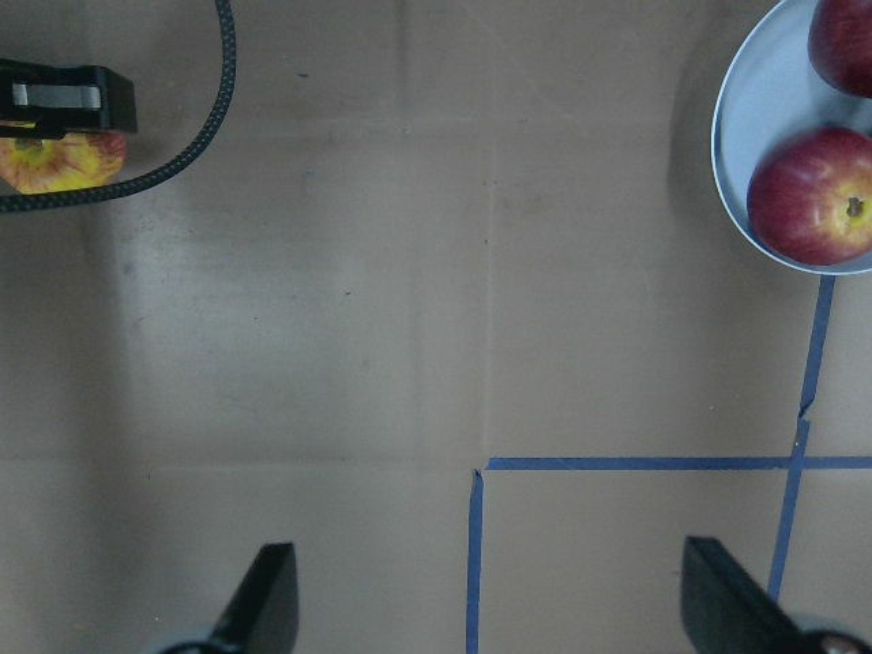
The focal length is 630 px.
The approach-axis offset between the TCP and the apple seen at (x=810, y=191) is 197 millimeters.
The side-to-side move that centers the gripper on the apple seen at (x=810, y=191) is 192 millimeters right.
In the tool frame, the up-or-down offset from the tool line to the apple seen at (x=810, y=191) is 116 millimeters up.
